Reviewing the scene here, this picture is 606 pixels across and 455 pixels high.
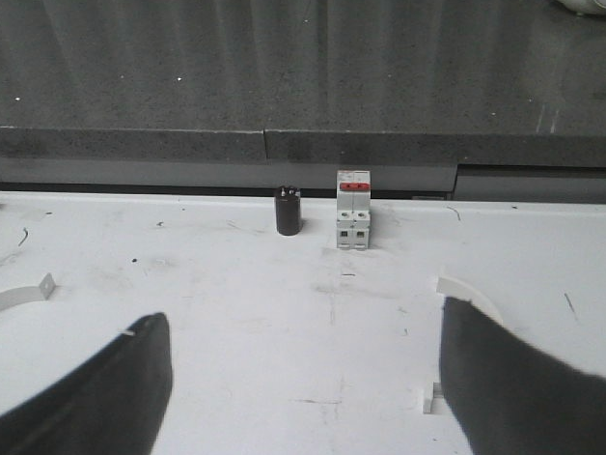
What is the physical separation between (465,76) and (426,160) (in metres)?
0.170

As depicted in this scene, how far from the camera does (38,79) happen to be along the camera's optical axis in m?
0.681

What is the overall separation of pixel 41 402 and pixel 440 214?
52.8cm

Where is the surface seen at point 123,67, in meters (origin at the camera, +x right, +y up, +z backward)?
(-0.268, 0.239, -0.706)

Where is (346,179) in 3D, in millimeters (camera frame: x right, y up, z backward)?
(47, 51, -502)

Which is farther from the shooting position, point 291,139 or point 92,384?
point 291,139

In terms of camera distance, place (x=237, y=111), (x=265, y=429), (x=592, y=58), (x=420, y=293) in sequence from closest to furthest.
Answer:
(x=265, y=429) < (x=420, y=293) < (x=237, y=111) < (x=592, y=58)

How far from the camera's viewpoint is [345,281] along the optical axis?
0.486 meters

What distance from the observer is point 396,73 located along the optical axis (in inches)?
25.60

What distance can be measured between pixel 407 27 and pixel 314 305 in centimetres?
55.7

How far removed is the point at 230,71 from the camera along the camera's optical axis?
67.6 cm

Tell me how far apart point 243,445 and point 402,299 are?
19.8cm

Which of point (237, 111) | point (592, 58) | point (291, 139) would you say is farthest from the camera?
point (592, 58)

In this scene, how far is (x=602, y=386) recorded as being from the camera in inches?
3.07

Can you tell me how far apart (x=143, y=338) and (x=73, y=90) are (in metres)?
0.648

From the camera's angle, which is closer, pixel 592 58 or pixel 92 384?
pixel 92 384

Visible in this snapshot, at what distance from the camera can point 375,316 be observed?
45.0cm

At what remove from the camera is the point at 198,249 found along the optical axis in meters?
0.531

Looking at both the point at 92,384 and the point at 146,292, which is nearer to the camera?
the point at 92,384

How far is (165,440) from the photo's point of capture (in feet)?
1.196

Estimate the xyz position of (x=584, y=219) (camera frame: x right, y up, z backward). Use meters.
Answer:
(0.320, 0.009, -0.547)

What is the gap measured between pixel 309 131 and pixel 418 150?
0.125 m

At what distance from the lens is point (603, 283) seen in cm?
47.2
